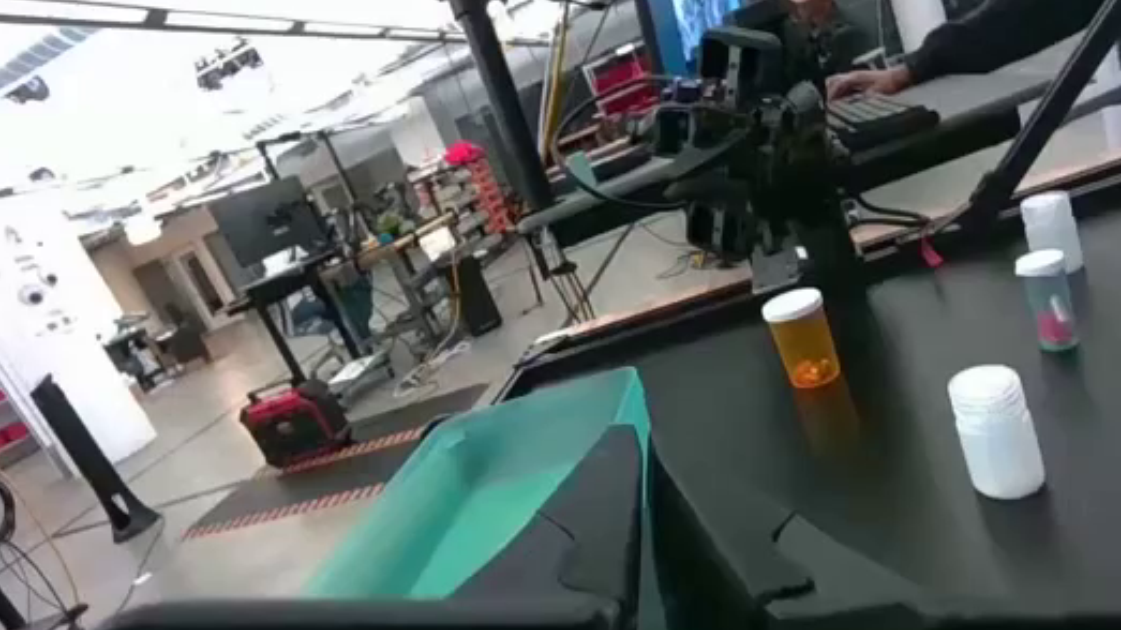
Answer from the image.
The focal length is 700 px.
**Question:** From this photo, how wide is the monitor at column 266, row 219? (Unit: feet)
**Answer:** 1.6 feet

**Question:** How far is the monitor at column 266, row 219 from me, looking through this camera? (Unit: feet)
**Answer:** 12.0 feet

